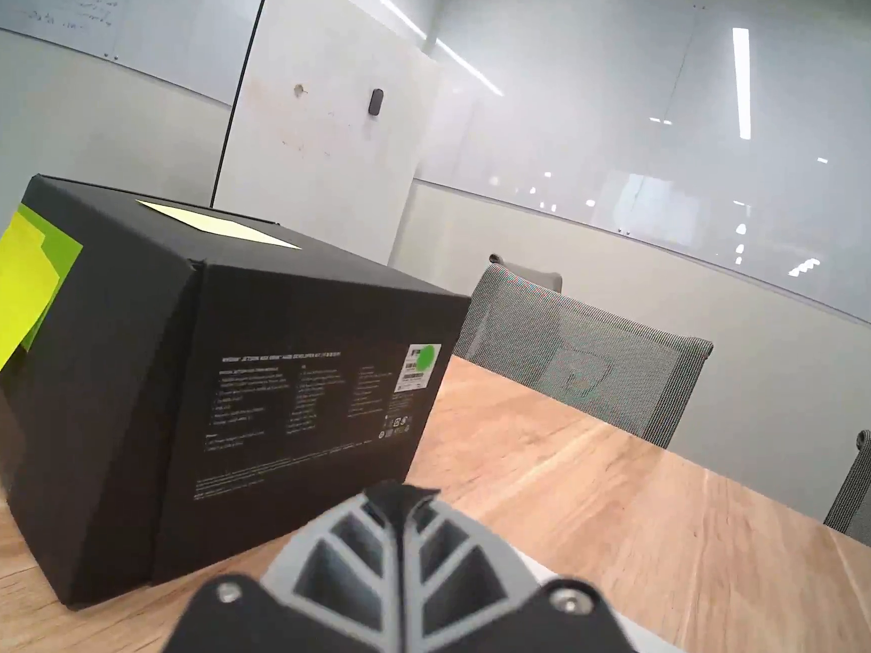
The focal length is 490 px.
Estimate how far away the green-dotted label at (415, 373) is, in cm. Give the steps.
True span: about 3.3 cm
Edges: (410, 390), (426, 344)
Span in the image = sqrt((426 - 410)^2 + (390 - 344)^2) = 49 px
Distance from the camera = focal length * true span / span in the image = 490 * 3.3 / 49 = 33.0 cm
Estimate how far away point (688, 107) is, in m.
2.085
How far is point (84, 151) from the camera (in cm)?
170.4
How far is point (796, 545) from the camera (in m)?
0.496
